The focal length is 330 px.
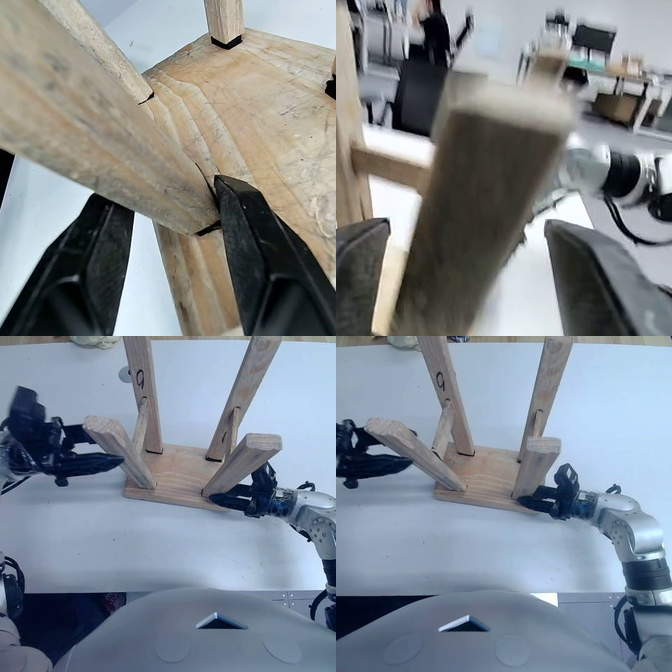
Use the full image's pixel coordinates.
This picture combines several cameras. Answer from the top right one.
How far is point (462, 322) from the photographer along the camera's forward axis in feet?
0.28

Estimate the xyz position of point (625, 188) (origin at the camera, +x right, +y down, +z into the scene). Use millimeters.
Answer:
(141, 25, 408)

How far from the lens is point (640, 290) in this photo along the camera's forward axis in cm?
6.3

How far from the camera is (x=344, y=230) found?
82 mm

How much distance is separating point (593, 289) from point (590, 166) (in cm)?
34.0

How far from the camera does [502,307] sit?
33.8 centimetres

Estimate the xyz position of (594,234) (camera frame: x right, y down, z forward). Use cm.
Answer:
(2.2, 1.7, 8.4)

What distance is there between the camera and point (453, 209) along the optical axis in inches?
2.84

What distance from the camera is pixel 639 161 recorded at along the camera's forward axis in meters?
0.42

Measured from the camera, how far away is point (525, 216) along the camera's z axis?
0.237 feet

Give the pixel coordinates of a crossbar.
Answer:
(388, 166)

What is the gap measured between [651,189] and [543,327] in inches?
8.11

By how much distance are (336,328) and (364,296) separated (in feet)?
0.06

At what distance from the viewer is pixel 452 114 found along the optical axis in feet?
0.21
